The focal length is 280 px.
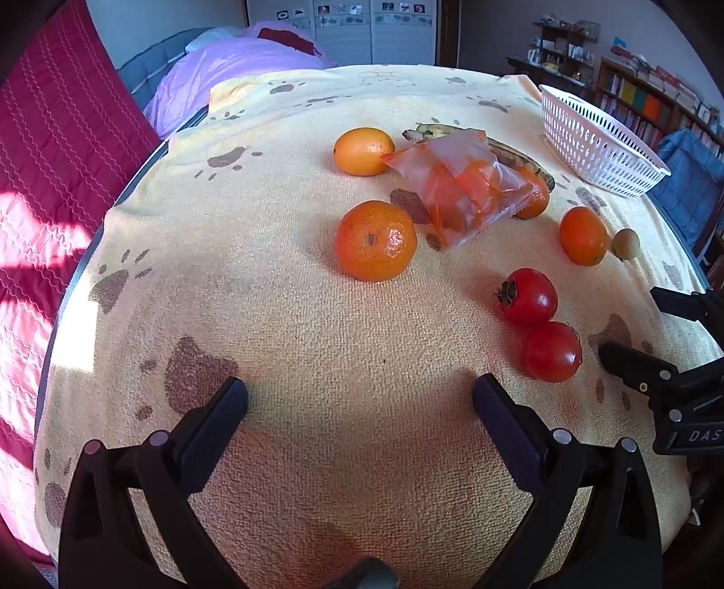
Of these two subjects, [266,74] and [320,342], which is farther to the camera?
[266,74]

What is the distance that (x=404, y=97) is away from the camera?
28.2 centimetres

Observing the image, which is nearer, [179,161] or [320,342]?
[320,342]

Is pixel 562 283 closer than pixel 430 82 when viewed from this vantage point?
Yes

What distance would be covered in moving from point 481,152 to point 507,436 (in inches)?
5.63

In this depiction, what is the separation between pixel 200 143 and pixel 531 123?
441 millimetres

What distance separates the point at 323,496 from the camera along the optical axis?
87 mm

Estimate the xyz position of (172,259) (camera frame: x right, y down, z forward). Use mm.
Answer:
(-127, -27, 158)

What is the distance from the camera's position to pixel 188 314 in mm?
132

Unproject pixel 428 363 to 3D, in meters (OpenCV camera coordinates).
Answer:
(0.030, 0.028, 0.116)

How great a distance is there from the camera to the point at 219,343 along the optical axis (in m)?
0.12

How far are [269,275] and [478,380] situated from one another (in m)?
0.12

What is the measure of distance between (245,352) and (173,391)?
4.4 centimetres

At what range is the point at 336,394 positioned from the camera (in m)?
0.11

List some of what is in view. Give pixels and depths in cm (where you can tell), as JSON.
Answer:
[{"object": "basket", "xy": [597, 145]}, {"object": "yellow paw-print towel", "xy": [317, 340], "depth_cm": 12.3}, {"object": "mandarin", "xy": [376, 240], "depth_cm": 12.2}, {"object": "pink quilt", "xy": [54, 181]}]

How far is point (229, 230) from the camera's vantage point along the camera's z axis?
171 mm

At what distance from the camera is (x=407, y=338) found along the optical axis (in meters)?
0.12

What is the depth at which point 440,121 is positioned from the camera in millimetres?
265
